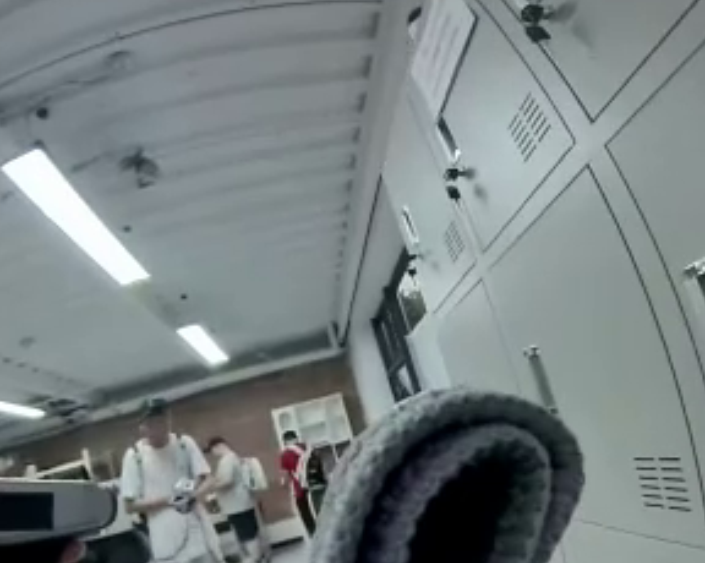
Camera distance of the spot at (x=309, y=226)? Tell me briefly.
Estimated at 319.7 centimeters.

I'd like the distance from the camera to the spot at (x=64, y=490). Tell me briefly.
Close to 14.6 centimeters.

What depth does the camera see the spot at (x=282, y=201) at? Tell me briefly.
Estimated at 279.9 centimeters.

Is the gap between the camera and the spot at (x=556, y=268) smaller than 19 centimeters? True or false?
False.

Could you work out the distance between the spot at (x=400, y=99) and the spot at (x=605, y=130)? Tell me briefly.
Around 59.1 centimeters.

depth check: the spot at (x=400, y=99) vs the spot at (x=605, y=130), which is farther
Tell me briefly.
The more distant is the spot at (x=400, y=99).

